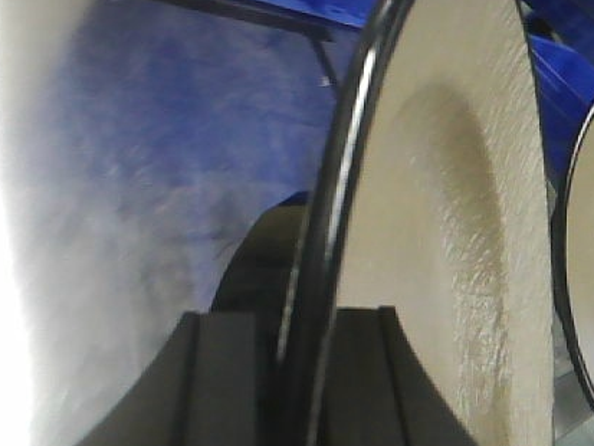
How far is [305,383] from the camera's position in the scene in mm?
87

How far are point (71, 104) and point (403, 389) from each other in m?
0.360

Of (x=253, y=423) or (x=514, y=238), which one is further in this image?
(x=514, y=238)

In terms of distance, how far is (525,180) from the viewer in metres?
0.224

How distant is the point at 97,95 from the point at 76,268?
0.117 metres

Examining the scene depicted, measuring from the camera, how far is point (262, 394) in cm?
8.8

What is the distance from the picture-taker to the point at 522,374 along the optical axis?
0.242m

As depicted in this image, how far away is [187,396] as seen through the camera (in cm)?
8.8

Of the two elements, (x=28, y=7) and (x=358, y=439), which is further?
(x=28, y=7)

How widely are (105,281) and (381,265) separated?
23.6 cm

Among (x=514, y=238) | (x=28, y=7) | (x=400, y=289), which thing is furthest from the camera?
(x=28, y=7)

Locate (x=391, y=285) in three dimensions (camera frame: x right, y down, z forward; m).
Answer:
(0.023, 0.015, 0.176)

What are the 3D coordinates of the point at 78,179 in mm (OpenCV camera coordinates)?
(-120, -24, 389)

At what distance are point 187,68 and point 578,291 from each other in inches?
11.44

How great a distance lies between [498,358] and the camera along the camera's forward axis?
0.233 meters

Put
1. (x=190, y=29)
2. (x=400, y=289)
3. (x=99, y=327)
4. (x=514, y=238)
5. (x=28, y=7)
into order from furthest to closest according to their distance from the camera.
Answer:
(x=190, y=29) > (x=28, y=7) > (x=99, y=327) > (x=514, y=238) > (x=400, y=289)

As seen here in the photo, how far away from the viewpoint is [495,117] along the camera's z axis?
19.7cm

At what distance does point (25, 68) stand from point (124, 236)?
0.368 ft

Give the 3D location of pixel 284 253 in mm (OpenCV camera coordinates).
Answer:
(-3, 7, 169)

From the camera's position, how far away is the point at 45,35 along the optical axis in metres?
0.418

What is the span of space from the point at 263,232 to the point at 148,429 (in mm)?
107

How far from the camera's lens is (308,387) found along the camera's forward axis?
0.087 m

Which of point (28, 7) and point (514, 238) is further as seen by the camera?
point (28, 7)
